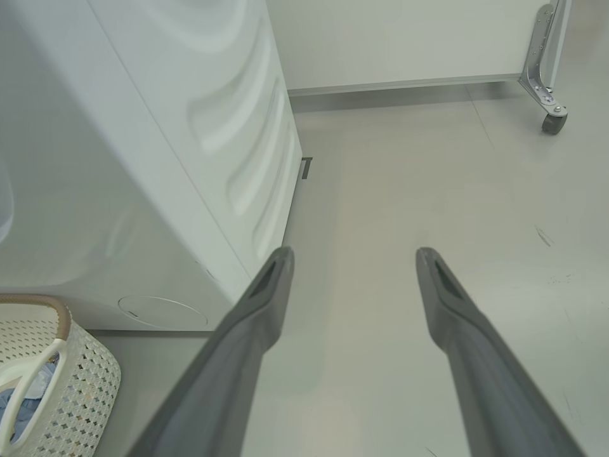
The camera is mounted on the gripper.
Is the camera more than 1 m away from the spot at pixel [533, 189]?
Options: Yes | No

No

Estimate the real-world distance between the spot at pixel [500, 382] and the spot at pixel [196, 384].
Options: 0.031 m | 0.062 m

0.062 m

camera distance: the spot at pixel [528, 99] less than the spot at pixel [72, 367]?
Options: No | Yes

No

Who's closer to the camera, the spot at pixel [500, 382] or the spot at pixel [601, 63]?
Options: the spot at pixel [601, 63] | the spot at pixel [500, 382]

the spot at pixel [500, 382]

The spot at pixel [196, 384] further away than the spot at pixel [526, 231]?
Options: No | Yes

No

